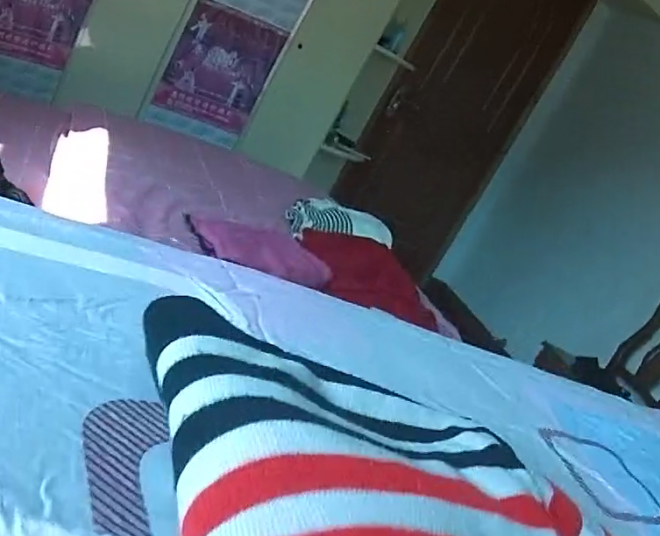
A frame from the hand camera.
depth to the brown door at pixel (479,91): 137.8in
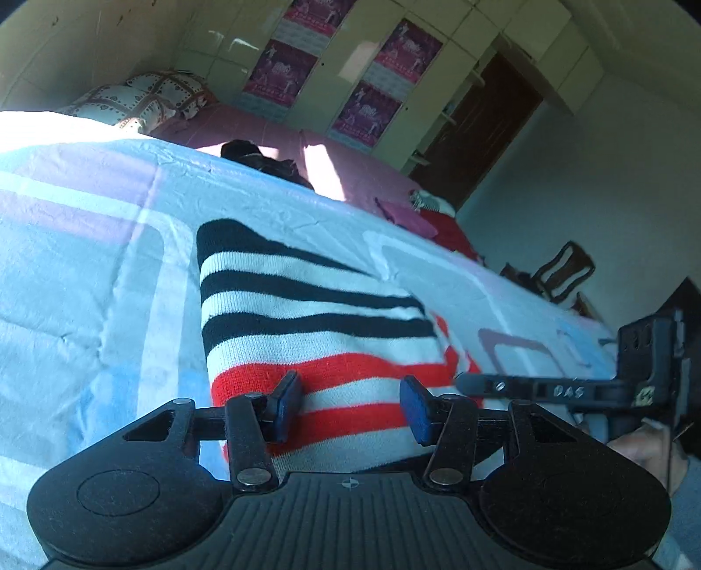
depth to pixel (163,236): 9.2in
